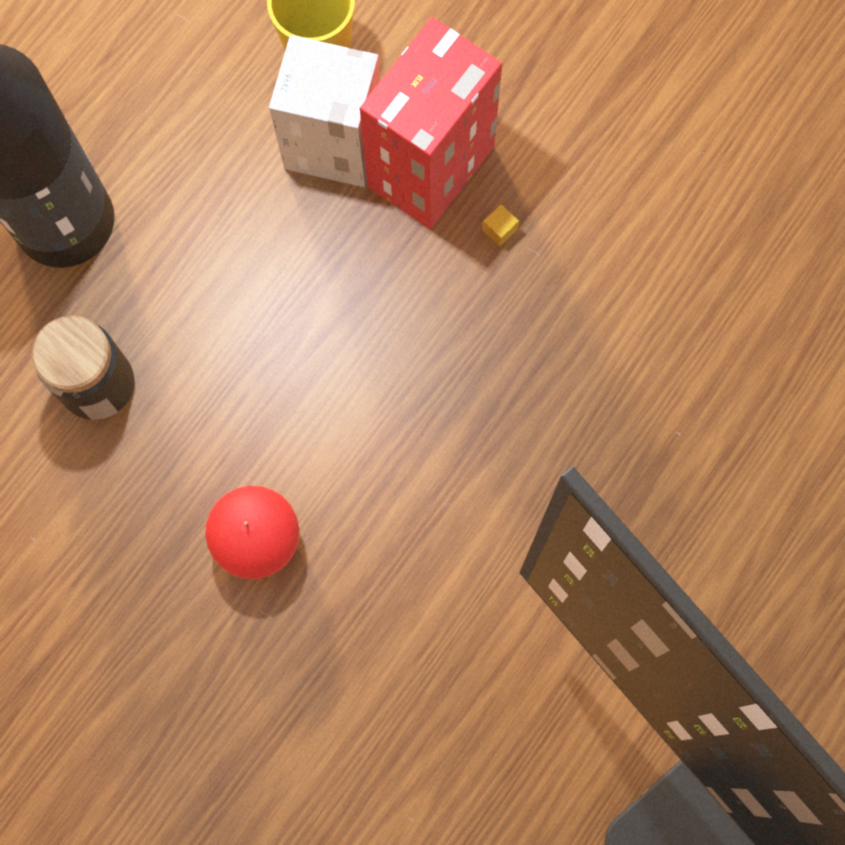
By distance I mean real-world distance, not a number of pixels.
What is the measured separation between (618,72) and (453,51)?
0.225 meters

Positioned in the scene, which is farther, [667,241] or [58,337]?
[667,241]

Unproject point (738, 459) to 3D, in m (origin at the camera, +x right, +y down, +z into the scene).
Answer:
(0.261, 0.030, 1.216)

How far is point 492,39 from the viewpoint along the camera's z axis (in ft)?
4.284

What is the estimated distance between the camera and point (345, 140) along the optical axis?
1.186 m

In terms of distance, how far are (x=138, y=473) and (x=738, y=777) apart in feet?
1.834

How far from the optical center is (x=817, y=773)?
0.710m

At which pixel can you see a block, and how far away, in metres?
(500, 225), 1.242 metres

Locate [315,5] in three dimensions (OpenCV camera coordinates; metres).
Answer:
(-0.091, -0.356, 1.258)

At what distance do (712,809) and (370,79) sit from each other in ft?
2.071

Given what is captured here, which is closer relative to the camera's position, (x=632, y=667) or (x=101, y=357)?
(x=632, y=667)

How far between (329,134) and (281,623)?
39.5cm

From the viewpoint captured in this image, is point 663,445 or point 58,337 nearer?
point 58,337

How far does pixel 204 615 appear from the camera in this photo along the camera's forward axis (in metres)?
1.189

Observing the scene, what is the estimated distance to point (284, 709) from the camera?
1172 millimetres

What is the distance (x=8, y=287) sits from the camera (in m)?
1.255

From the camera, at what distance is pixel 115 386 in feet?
3.861

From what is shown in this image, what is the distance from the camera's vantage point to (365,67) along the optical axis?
3.830 ft
